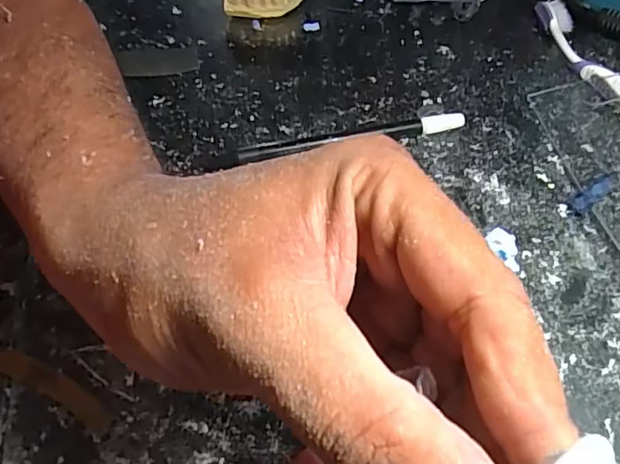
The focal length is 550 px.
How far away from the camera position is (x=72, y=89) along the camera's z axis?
0.621ft

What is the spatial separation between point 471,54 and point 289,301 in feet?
0.936

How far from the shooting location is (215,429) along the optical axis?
7.62 inches

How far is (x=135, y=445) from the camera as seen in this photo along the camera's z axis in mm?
190

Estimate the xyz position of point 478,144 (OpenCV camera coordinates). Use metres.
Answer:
(0.091, -0.047, 0.285)

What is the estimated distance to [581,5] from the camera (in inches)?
13.96

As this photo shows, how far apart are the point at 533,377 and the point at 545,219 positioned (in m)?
0.174

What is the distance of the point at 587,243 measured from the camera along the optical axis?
0.804 ft

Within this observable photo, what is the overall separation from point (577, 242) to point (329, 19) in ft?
0.701

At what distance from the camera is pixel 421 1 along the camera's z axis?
1.213ft

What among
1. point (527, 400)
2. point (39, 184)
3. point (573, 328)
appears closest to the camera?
point (527, 400)

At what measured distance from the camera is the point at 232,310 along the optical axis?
0.358 ft

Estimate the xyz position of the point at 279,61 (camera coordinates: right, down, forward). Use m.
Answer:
(-0.017, -0.102, 0.326)

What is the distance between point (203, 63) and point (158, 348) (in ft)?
0.766

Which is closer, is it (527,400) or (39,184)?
(527,400)

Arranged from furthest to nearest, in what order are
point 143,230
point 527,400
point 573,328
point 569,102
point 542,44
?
point 542,44, point 569,102, point 573,328, point 143,230, point 527,400

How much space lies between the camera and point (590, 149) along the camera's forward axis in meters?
0.280

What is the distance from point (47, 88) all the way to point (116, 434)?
0.117 meters

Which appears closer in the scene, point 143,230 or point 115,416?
point 143,230

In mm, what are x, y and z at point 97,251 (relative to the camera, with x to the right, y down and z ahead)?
(-52, 5, 142)

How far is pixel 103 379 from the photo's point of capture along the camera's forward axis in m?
0.203

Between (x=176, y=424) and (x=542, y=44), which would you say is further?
(x=542, y=44)
